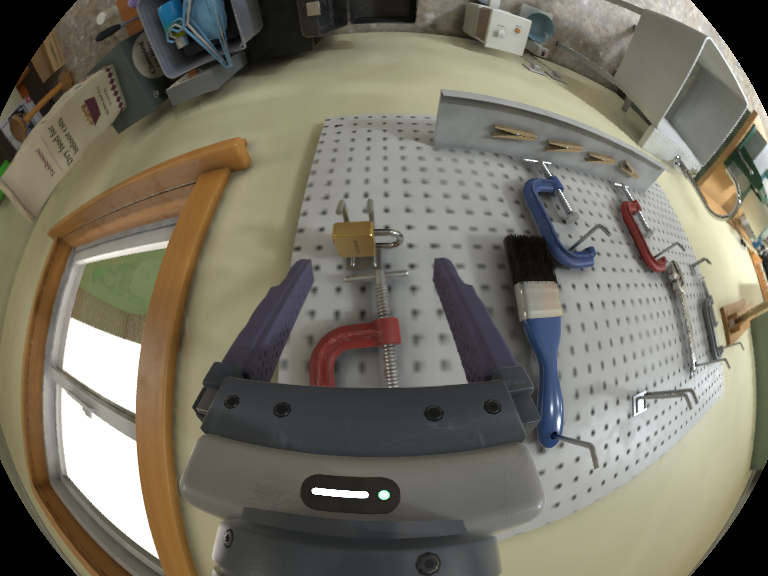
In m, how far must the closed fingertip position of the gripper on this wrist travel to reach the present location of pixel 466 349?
0.09

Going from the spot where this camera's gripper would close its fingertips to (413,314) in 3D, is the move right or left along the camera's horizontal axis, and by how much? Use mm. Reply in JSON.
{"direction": "right", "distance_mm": 36}

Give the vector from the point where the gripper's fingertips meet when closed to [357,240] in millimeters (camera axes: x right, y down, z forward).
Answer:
(-15, -28, 44)

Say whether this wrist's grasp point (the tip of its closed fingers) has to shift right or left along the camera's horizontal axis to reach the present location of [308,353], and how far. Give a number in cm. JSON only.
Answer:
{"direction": "left", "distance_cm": 6.4}

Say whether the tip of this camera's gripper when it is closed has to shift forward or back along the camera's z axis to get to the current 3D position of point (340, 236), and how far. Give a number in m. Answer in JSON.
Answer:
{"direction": "forward", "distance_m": 0.038}

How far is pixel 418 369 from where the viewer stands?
22.1cm

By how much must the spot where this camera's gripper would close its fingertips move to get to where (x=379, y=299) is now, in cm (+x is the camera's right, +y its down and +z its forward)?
(0.3, 2.3, 5.9)

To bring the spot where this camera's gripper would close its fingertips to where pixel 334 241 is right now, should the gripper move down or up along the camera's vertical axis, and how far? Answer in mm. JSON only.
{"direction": "up", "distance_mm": 28}

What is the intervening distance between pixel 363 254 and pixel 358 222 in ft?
0.12

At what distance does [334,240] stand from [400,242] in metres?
0.06

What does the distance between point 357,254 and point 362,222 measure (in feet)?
0.12

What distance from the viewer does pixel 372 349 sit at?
0.23m

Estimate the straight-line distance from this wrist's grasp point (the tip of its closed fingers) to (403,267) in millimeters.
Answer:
98

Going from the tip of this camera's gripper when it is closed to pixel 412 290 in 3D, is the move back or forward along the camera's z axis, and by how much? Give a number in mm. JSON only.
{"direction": "forward", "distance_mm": 84}

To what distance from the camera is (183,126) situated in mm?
485

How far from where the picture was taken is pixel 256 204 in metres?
0.33

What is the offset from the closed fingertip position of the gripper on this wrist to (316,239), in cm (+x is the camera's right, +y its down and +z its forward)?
(-6.9, -4.2, 10.8)

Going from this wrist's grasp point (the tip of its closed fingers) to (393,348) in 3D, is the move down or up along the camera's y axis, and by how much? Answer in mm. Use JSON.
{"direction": "down", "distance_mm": 64}

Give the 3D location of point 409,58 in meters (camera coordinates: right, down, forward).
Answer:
(0.084, -0.756, 0.591)

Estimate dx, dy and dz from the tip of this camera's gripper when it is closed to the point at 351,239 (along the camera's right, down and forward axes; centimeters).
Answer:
(-2.0, -2.9, 4.3)
